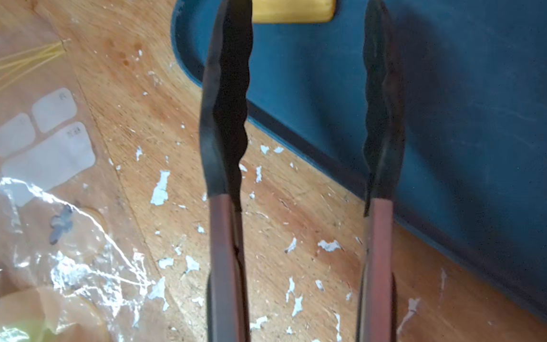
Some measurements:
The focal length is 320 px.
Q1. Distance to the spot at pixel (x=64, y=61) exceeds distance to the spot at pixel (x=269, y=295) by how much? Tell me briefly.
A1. 1.8 inches behind.

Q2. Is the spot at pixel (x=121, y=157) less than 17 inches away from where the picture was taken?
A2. Yes

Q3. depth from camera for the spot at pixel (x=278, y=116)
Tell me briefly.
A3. 7.2 inches from the camera.

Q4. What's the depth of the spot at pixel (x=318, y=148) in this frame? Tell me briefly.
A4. 6.9 inches.

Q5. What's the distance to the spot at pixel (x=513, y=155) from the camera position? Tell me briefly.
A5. Maybe 6.0 inches.

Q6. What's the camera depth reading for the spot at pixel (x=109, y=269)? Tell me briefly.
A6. 7.6 inches.

